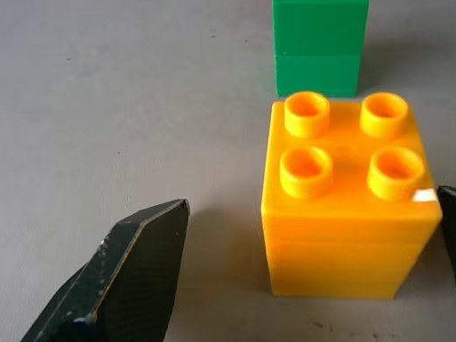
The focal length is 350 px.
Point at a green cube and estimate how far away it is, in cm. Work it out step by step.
Pixel: (319, 36)
Edge pixels: (274, 36), (364, 36)
Size in pixels = 364 - 274 = 90 px
True size ≈ 3.1 cm
Depth = focal length * true size / size in pixels = 350 * 3.1 / 90 = 12.1 cm
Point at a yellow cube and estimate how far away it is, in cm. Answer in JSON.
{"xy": [346, 206], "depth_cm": 6.8}
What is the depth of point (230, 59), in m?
0.16
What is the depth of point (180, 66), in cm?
15.9
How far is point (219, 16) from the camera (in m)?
0.18
